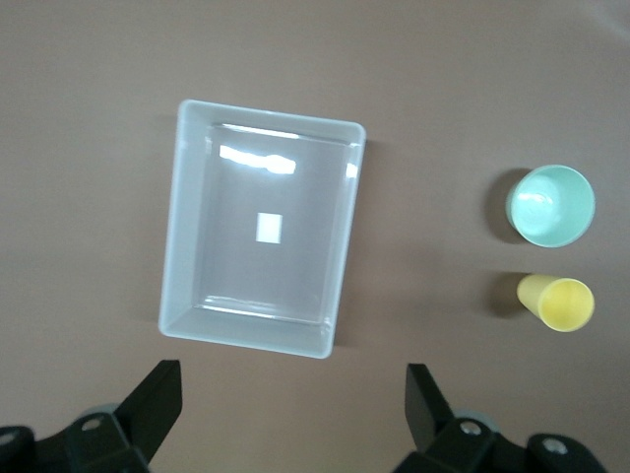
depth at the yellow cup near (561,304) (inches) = 22.8
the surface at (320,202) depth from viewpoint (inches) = 23.9
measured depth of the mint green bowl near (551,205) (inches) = 23.7
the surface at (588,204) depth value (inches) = 22.1
